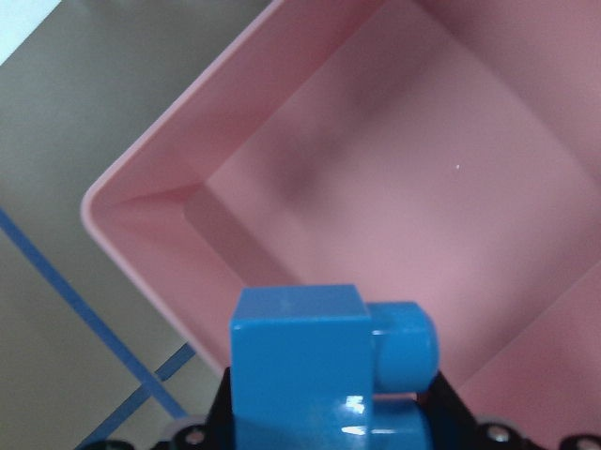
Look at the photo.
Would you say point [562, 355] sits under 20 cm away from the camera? no
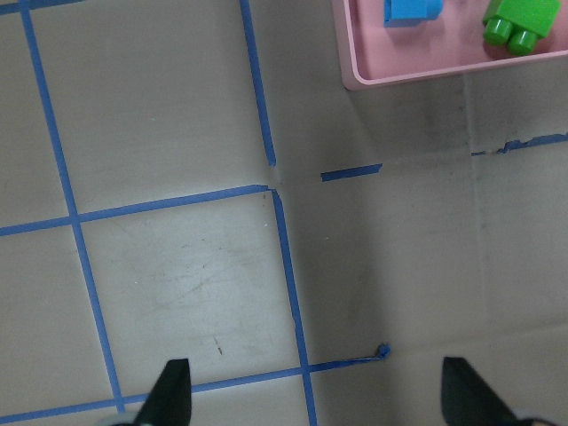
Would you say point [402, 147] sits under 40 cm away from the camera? no
